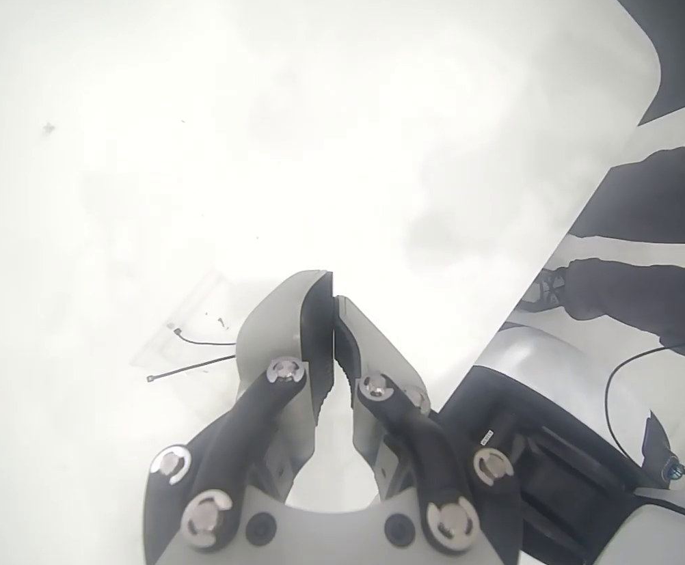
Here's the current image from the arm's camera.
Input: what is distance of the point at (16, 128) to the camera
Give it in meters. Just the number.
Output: 0.244
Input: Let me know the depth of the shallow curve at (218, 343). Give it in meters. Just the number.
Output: 0.271
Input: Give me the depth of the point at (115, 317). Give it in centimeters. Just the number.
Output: 25.7
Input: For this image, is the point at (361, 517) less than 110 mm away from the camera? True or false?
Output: True
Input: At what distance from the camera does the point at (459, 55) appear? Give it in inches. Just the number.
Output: 12.1
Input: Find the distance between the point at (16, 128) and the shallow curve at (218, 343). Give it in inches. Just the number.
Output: 9.3
